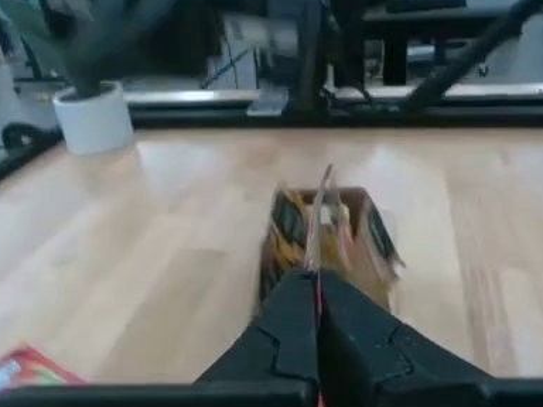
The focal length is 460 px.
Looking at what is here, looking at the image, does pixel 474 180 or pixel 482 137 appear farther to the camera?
pixel 482 137

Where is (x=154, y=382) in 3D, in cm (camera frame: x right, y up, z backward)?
(-7.6, -11.7, -29.7)

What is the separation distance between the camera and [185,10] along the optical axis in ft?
0.779

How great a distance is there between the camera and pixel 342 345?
0.075 meters

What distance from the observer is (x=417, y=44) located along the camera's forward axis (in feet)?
3.319

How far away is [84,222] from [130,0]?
285mm

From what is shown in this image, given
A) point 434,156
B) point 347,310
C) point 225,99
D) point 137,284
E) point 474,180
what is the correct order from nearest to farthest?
point 347,310 < point 137,284 < point 474,180 < point 434,156 < point 225,99

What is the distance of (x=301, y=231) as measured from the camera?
29.7cm

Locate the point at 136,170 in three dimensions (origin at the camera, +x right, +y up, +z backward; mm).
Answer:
(-168, 41, -563)

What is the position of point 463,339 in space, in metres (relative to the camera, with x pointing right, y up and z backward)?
(0.121, -0.086, -0.291)

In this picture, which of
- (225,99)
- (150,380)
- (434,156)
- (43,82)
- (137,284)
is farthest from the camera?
(43,82)

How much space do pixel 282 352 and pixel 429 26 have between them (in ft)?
3.345

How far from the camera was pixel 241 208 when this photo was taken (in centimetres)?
46.1

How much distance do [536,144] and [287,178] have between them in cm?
28.4

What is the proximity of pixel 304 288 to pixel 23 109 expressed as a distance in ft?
14.787

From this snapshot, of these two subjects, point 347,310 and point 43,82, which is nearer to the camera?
point 347,310

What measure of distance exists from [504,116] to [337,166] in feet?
0.734

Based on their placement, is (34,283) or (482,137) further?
(482,137)

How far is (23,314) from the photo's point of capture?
35.1 centimetres

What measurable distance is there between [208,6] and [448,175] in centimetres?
32.9

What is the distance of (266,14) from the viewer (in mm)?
245

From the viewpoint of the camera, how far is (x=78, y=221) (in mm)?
469

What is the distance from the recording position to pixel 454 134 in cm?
56.4
